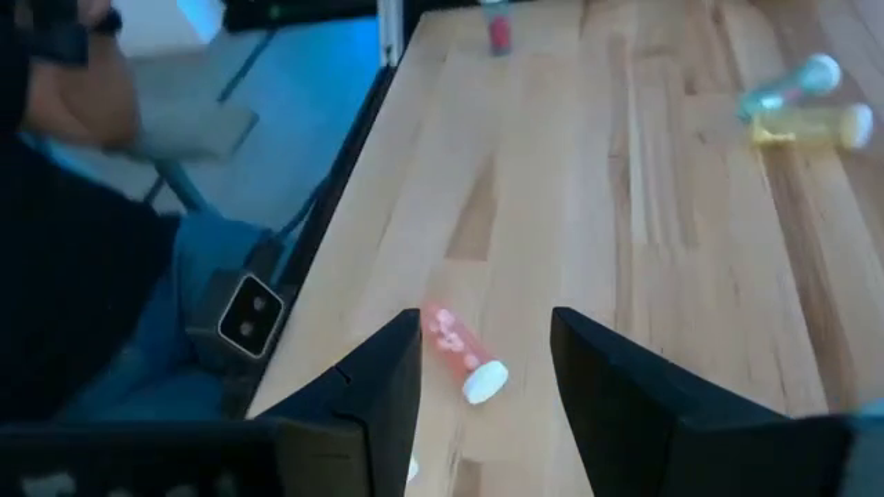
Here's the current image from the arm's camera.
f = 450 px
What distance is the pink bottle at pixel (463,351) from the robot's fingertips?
Roughly 7 inches
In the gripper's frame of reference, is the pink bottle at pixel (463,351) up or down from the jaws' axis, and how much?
4 inches down
